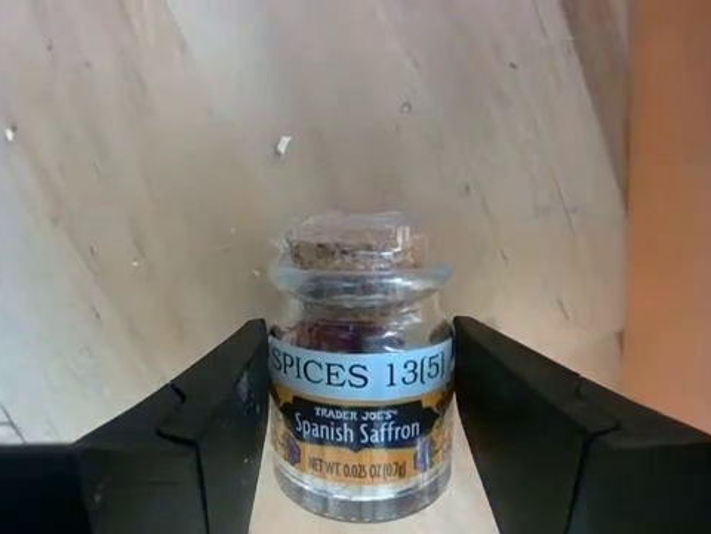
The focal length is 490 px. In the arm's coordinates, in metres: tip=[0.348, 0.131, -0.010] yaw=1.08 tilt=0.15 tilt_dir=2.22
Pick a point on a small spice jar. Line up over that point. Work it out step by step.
Small spice jar: pixel (360, 338)
Where the gripper would land: (374, 349)
Offset right in the picture ≈ -0.006 m
Offset up in the picture ≈ 0.011 m
Picture right, in the arm's axes = (cos(yaw), sin(yaw)) = (cos(1.08), sin(1.08)) = (0.471, 0.882)
Picture up, in the arm's axes = (-sin(yaw), cos(yaw)) = (-0.882, 0.471)
Move = offset right · picture right + offset up · picture up = -0.006 · (0.471, 0.882) + 0.011 · (-0.882, 0.471) = (-0.013, 0.000) m
Goal = tip + move = (0.348, 0.131) + (-0.013, 0.000) = (0.335, 0.131) m
Distance to move = √((-0.013)² + 0.000²) = 0.013 m
Already lined up (within 0.02 m)? 0.013 < 0.02, so yes
